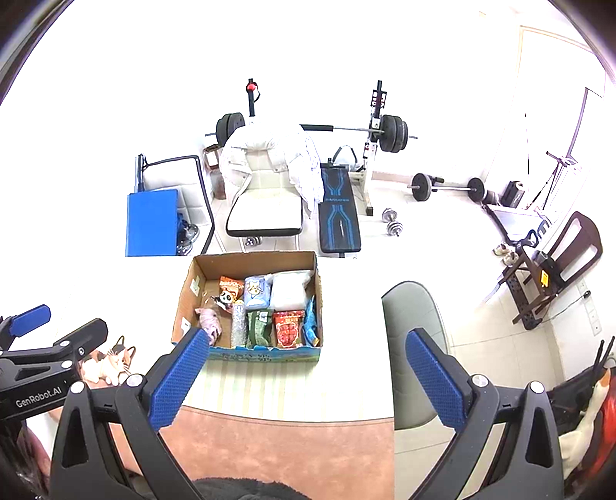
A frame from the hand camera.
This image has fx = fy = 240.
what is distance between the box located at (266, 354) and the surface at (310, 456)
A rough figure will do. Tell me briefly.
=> 0.27 m or so.
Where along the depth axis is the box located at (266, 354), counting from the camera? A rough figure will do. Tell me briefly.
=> Close to 0.47 m.
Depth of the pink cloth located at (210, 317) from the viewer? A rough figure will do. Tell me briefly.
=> Roughly 0.57 m.
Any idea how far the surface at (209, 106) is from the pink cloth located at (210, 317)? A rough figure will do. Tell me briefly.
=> Estimated: 2.11 m.
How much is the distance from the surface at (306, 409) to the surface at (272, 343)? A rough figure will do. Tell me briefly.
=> Looks like 0.18 m.
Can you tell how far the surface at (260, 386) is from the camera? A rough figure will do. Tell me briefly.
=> Roughly 0.50 m from the viewpoint.
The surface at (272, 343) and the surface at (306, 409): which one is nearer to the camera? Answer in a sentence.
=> The surface at (306, 409) is nearer.
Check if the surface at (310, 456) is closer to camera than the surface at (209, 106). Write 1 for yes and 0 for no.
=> 1
